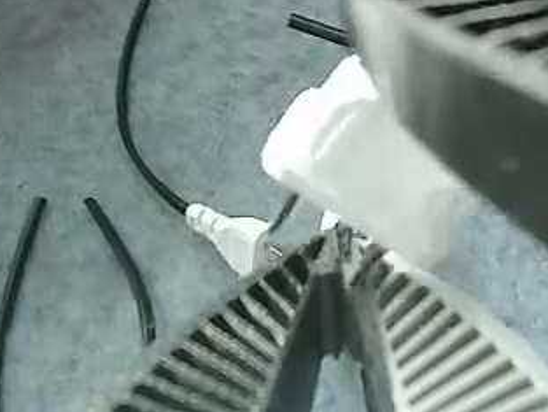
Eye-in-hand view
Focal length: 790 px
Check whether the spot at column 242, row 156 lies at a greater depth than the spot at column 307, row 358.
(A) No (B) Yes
(B)

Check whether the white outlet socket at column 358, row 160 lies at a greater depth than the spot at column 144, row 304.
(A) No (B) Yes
(A)

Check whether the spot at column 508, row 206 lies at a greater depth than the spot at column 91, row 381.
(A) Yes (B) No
(B)

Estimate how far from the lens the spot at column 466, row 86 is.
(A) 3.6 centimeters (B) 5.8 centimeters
(B)

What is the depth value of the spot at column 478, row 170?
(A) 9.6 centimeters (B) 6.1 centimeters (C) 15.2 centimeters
(B)

